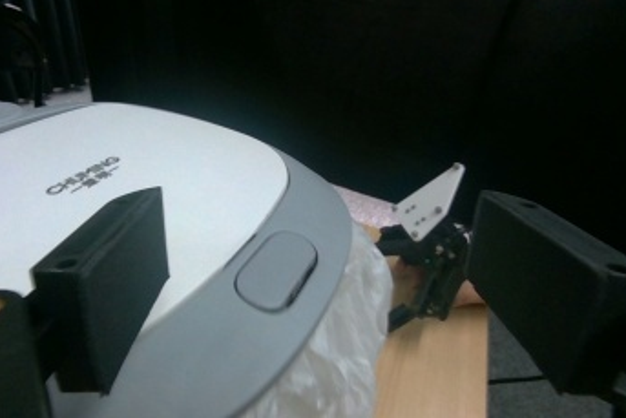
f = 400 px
A grasp on the grey latch button requires a jaw opening of about 0.024 m.
From where the picture was taken, the grey latch button is about 0.150 m away.
